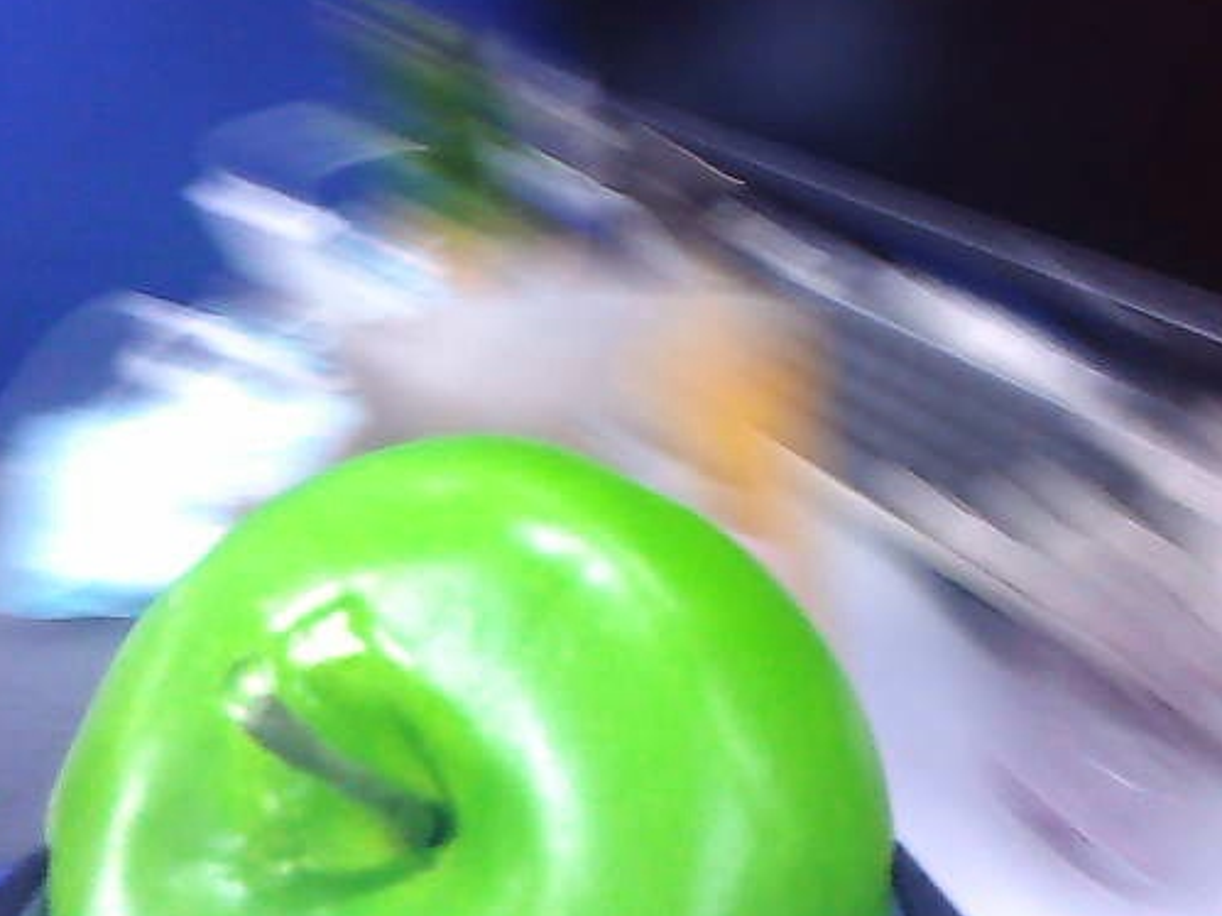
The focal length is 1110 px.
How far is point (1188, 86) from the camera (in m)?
0.352
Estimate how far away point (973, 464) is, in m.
0.550
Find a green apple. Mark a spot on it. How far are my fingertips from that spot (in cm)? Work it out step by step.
Where the fingertips would meet: pixel (470, 866), depth ≈ 9.6 cm
Green apple: pixel (476, 758), depth ≈ 8.3 cm
Forward = object depth − fingertip depth = 8.3 − 9.6 = -1.3 cm
Right of the fingertips ≈ 0.2 cm
Down from the fingertips ≈ -1.3 cm
Total distance = √(forward² + right² + down²) = √((-1.3)² + 0.2² + (-1.3)²) = 1.8 cm
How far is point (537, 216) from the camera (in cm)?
67.5
